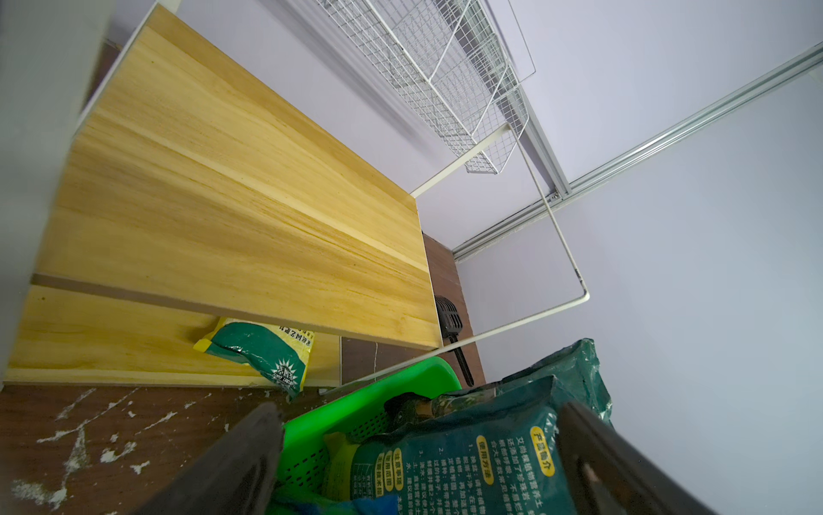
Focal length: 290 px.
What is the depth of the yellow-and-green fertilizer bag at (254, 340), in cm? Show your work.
Actual size ≈ 10.6 cm
Opposite edges: (218, 321), (306, 368)
Apparent size = √((306 - 218)² + (368 - 321)²) = 100 px
Distance from the camera = focal length · actual size / apparent size = 290 · 10.6 / 100 = 30.7 cm
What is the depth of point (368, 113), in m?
0.563
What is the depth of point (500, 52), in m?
0.494
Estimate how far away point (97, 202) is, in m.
0.130
